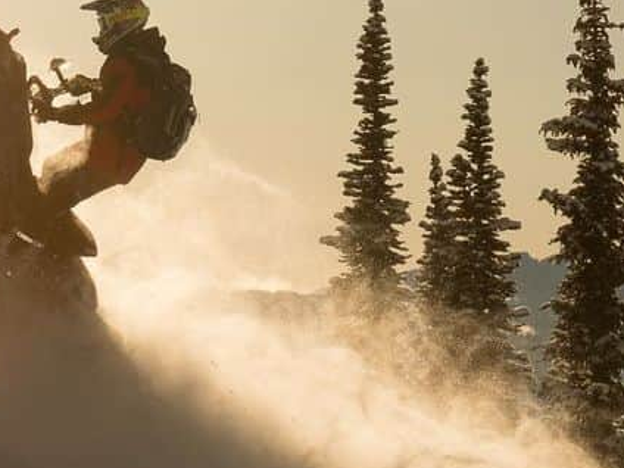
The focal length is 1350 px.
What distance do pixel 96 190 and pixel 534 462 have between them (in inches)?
462

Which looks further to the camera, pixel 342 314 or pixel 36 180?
pixel 342 314

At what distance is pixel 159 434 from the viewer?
62.1ft

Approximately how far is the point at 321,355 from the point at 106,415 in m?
8.17

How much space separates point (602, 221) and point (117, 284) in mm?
13557

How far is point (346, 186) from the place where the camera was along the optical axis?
4652 cm

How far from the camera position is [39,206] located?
75.9 feet

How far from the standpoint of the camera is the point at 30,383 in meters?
19.3

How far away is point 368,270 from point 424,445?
22.9 m

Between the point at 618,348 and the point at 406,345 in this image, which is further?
the point at 406,345

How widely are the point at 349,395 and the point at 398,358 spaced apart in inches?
790

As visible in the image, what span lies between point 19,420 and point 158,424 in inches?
86.3

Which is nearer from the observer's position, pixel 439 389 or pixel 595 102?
pixel 595 102

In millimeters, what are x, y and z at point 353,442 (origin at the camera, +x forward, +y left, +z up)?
(21162, -660, -3284)

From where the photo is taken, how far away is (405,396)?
30718 mm

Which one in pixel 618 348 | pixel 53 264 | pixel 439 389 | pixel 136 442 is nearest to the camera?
pixel 136 442

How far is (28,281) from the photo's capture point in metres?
21.6

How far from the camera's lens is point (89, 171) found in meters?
23.6

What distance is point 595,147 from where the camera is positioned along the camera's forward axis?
33.2m

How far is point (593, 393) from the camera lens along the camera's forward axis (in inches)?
1263

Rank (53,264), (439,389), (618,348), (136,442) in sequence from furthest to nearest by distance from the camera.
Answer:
(439,389) > (618,348) > (53,264) > (136,442)

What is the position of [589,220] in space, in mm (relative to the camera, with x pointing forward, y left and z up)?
(33175, -6887, 355)

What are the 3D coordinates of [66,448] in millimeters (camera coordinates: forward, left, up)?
(17306, 3094, -2722)
